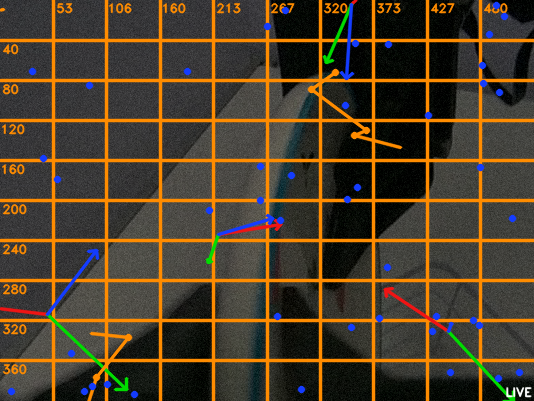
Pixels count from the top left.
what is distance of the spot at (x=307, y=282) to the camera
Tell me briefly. I'd say 19.5 centimeters.
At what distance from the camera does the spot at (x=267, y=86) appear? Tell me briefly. Approximately 98.6 centimeters.
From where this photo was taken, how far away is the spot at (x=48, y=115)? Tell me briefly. Looks like 64.2 centimeters.
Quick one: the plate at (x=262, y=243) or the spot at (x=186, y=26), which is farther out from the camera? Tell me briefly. I'd go with the spot at (x=186, y=26).
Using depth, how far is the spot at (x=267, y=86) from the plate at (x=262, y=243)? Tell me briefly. 90.0 centimeters or so.
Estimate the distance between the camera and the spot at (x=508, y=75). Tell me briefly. I'd estimate 90.3 centimeters.
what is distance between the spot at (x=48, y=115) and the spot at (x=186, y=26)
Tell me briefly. About 31.4 centimeters.
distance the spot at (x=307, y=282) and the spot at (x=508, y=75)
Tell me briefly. It comes to 84.4 centimeters.
